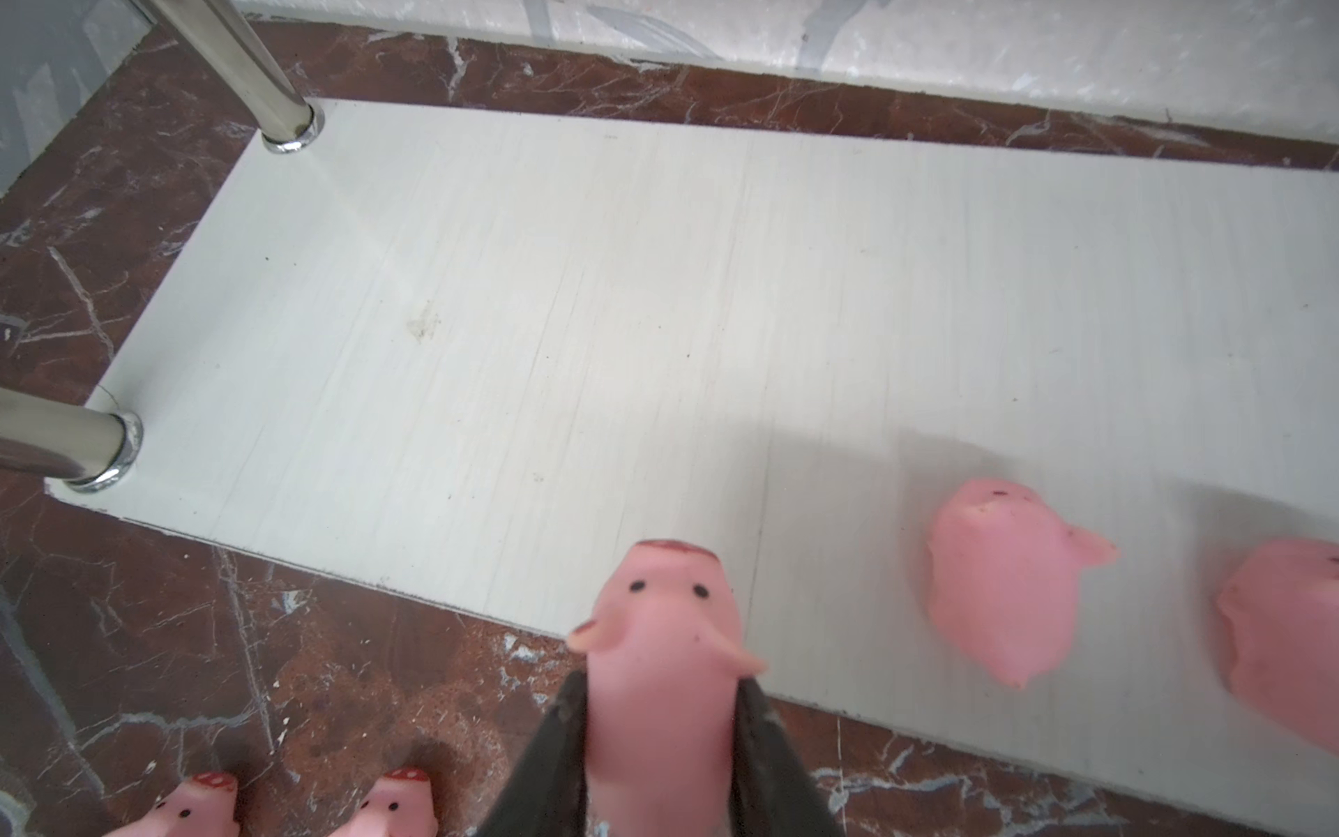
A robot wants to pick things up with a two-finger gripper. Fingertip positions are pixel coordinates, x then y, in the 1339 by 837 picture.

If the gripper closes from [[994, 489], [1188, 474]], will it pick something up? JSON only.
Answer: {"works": false, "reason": "finger_hits_object"}

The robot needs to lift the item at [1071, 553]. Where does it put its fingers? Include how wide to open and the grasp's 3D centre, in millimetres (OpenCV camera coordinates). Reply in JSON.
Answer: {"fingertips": [[891, 573], [1100, 579]], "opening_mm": 53, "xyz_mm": [94, 40, 129]}

